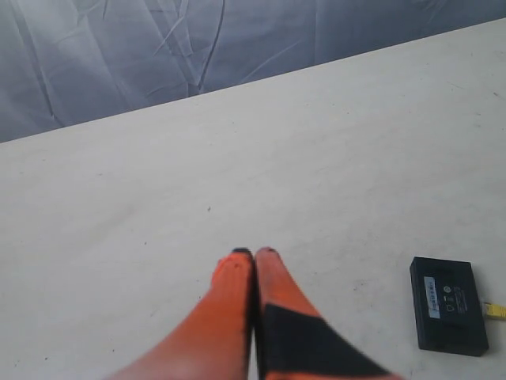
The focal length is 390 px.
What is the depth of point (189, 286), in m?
0.41
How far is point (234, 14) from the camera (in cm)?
70.7
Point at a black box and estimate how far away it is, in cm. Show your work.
Pixel: (448, 314)
Endpoints: (443, 259), (454, 352)
Apparent size = sqrt((454 - 443)^2 + (352 - 259)^2) = 94 px
Real size: about 8.4 cm
Distance from the camera = focal length * real size / apparent size = 390 * 8.4 / 94 = 34.9 cm
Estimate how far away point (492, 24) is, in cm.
72.3
